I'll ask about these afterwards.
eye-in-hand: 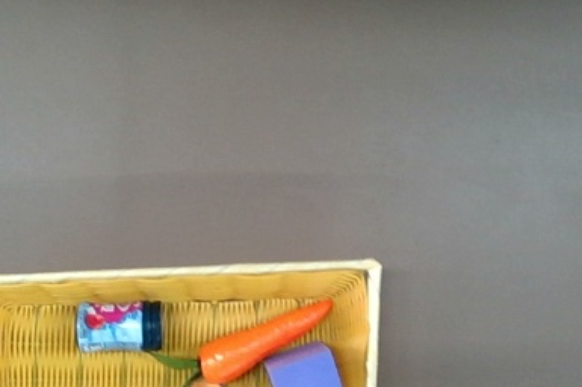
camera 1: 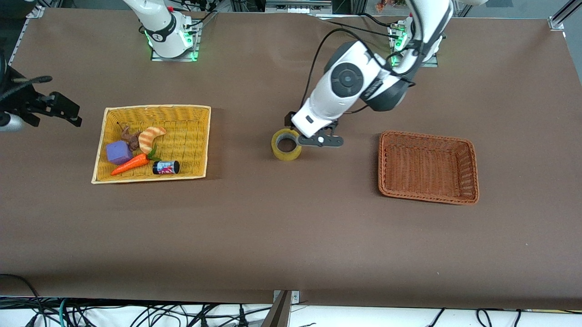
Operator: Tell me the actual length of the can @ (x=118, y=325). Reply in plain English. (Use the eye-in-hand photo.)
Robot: At its longest, the can @ (x=118, y=325) measures roughly 77 mm.
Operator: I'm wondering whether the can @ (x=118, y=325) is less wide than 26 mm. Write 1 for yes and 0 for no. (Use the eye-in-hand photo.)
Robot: 0
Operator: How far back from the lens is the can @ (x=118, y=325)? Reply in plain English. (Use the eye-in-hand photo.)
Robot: The camera sees the can @ (x=118, y=325) at a depth of 536 mm.
